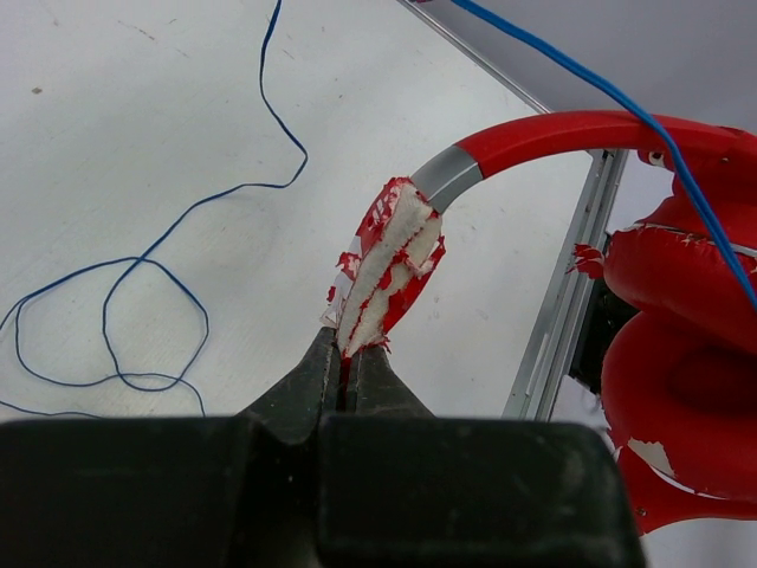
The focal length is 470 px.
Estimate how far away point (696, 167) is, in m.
0.125
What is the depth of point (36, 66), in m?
0.373
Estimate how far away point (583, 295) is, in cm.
50.8
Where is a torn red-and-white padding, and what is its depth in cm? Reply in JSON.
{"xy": [390, 260], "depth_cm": 11.3}
